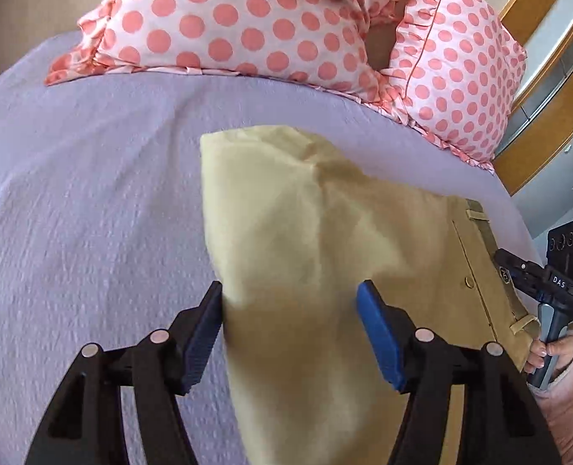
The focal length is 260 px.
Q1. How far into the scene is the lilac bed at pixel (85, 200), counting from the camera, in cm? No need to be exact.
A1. 12

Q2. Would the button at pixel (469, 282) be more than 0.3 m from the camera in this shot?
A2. no

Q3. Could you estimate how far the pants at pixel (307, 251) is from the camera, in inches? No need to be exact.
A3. 5

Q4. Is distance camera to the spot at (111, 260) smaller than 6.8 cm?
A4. no

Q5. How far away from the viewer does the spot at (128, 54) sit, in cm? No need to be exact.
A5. 19

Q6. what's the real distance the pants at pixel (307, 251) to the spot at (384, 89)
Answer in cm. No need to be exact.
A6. 39

